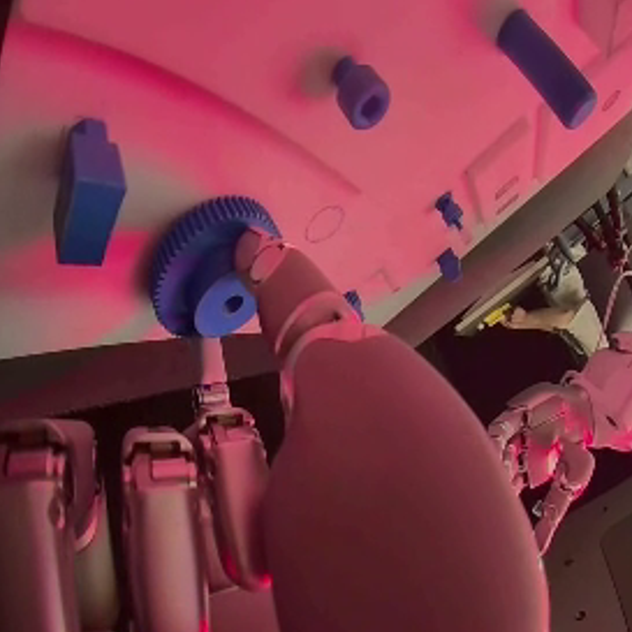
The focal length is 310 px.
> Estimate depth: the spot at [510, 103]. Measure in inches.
6.1
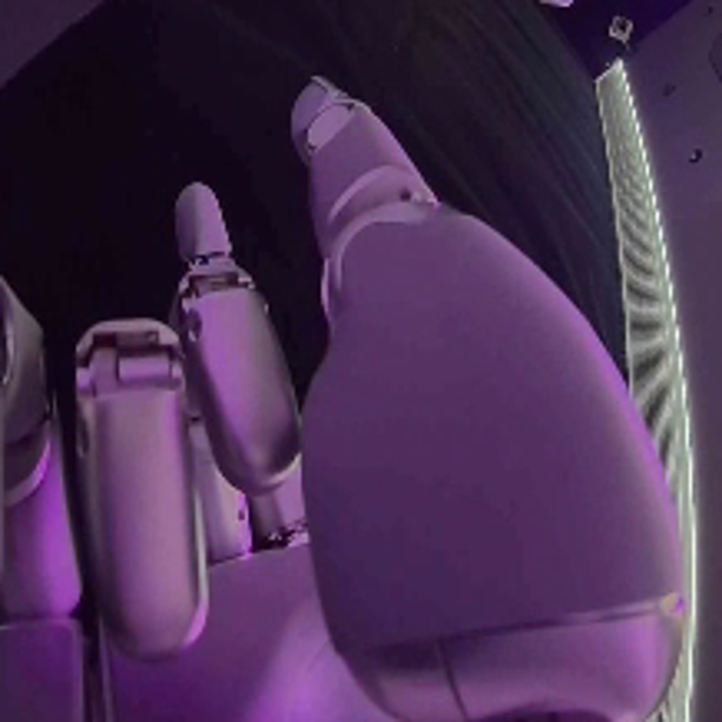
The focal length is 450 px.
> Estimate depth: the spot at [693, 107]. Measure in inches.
63.9
